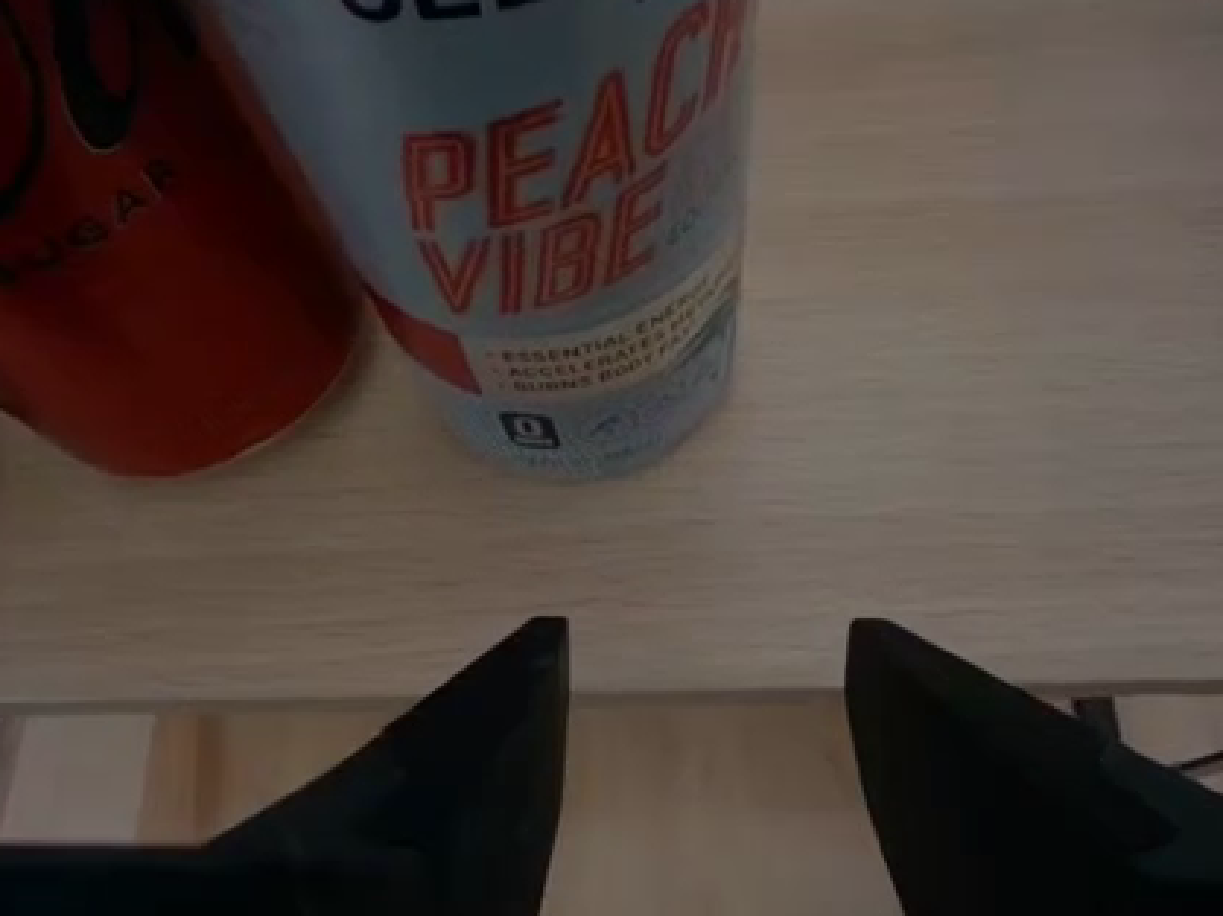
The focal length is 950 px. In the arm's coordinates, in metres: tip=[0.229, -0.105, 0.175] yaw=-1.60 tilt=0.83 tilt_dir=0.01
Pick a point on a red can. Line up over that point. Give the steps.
Red can: at (42, 234)
Spot straight below the gripper: (693, 858)
Gap right in the picture ≈ -0.080 m
Gap up in the picture ≈ 0.048 m
Picture right, in the arm's axes = (cos(yaw), sin(yaw)) = (cos(-1.60), sin(-1.60)) = (-0.029, -1.000)
Picture up, in the arm's axes = (-sin(yaw), cos(yaw)) = (1.000, -0.029)
Move = gap right × picture right + gap up × picture up = -0.080 × (-0.029, -1.000) + 0.048 × (1.000, -0.029) = (0.050, 0.079) m
Target = tip + move = (0.229, -0.105) + (0.050, 0.079) = (0.279, -0.026) m
Length of the move = √(0.050² + 0.079²) = 0.093 m
Lined up to begin with (within 0.02 m)? 0.093 ≥ 0.02, so no
